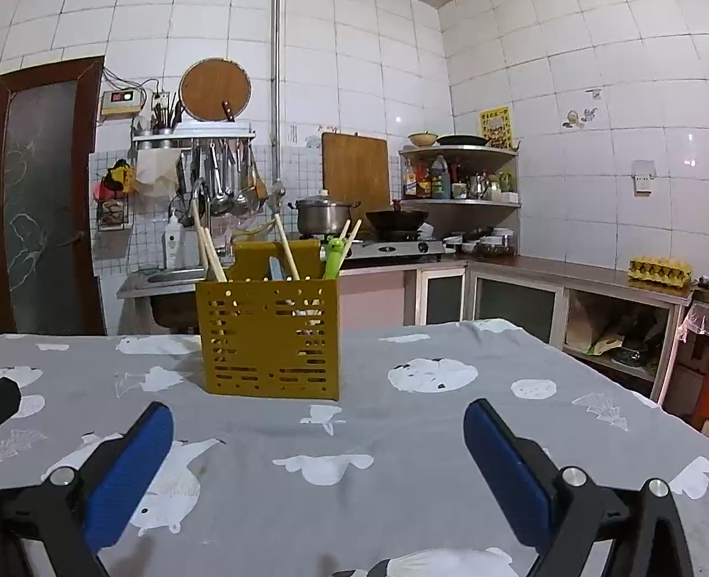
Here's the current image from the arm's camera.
**Question:** I want to know how far the point at 508,109 is from the point at 168,84. (Unit: centimeters)
**Answer:** 197

**Question:** Please compare the point at 508,109 and the point at 168,177 and say which is nearer to the camera.
**Answer:** point at 168,177

**Question:** Given 200 cm, is the point at 168,84 nearer the camera than that? Yes or no?
**Answer:** Yes

**Question:** Which is further off, the point at 295,149 or the point at 107,317?
**Answer:** point at 295,149

**Question:** Can you see whether the point at 206,397 or the point at 267,26 is farther from the camera?
**Answer:** point at 267,26

**Question:** What is the Euclidean distance between the point at 295,149 and the point at 206,397 in centimeters?
**Answer:** 165

